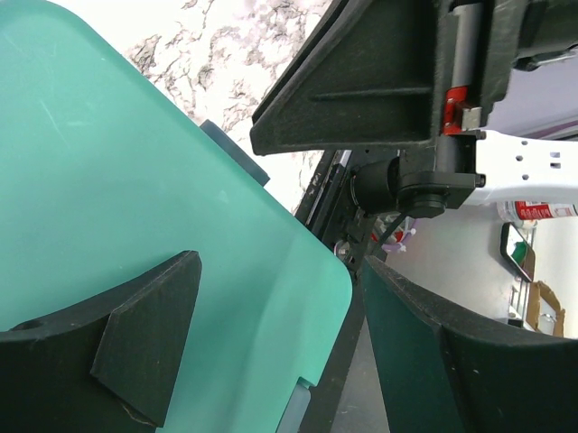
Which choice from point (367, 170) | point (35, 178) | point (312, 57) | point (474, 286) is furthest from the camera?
point (474, 286)

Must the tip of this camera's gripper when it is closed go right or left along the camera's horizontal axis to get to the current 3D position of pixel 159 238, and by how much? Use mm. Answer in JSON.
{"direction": "left", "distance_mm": 47}

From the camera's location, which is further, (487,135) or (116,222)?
(487,135)

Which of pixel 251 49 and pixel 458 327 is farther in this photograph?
pixel 251 49

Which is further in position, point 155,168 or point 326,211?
point 326,211

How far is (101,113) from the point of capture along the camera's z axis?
134 mm

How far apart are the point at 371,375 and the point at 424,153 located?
274mm

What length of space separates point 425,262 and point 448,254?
2.65 inches

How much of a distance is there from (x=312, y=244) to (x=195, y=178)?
0.245 ft

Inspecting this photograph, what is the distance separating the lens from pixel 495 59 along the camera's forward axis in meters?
0.12

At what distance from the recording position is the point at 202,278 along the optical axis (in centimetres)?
15.2

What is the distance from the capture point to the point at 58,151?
12.5 centimetres

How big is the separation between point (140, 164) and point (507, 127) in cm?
68.1

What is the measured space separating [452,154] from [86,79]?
30.4cm

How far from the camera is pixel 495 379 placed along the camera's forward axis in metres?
0.05

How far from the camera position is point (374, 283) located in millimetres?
127

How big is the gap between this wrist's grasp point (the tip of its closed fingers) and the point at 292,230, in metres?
0.04

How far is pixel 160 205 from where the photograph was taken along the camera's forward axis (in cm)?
14.5

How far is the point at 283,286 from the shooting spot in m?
0.18

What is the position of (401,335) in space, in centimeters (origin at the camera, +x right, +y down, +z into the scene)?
(3.0, 3.1, 9.5)

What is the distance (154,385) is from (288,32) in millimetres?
412

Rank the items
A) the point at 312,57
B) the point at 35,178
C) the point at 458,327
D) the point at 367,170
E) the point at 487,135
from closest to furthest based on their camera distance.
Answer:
the point at 458,327 → the point at 35,178 → the point at 312,57 → the point at 487,135 → the point at 367,170

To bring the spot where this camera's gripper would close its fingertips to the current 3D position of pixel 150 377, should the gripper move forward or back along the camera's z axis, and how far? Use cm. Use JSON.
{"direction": "back", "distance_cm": 4.6}

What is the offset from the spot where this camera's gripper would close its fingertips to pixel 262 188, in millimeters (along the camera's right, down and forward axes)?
(-8, -35, 32)

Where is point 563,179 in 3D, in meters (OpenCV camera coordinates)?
(0.241, -0.036, 0.310)

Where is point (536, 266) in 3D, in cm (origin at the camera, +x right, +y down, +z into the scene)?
(55.1, 10.3, 78.8)

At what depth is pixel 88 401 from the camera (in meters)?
0.07
